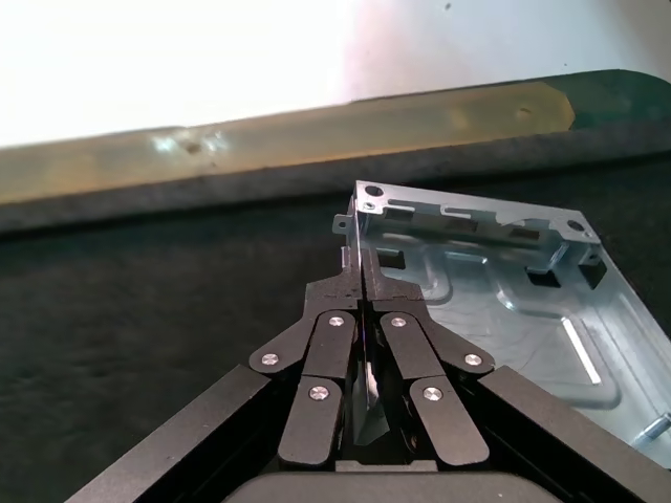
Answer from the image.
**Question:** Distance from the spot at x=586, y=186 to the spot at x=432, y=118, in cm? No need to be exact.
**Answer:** around 9 centimetres

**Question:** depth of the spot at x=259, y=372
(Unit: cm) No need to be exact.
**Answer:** around 10 centimetres

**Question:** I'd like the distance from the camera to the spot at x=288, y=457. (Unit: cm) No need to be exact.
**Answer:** around 7 centimetres

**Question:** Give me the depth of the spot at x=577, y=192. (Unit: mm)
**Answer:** around 244 millimetres

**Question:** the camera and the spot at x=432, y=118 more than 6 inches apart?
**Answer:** yes

